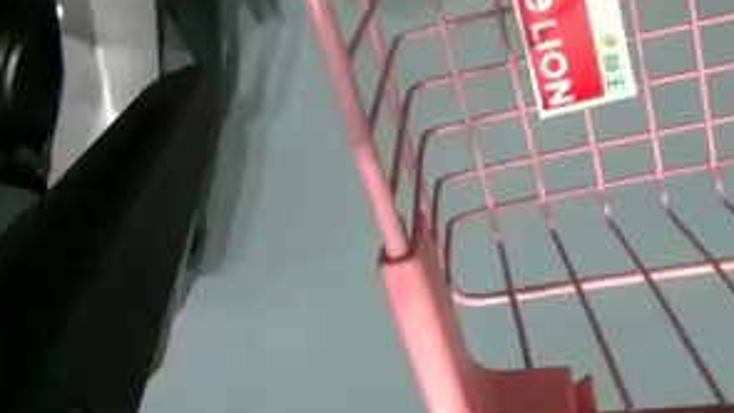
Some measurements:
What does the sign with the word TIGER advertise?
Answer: The sign says LION, not TIGER.
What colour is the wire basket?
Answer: Pink.
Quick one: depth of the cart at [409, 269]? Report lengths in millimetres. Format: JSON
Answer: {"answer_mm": 235}
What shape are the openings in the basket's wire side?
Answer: They are roughly rectangular.
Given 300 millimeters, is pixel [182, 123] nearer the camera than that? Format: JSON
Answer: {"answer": true}
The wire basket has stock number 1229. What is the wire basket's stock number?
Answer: 1229.
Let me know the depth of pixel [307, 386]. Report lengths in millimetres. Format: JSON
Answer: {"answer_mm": 1256}
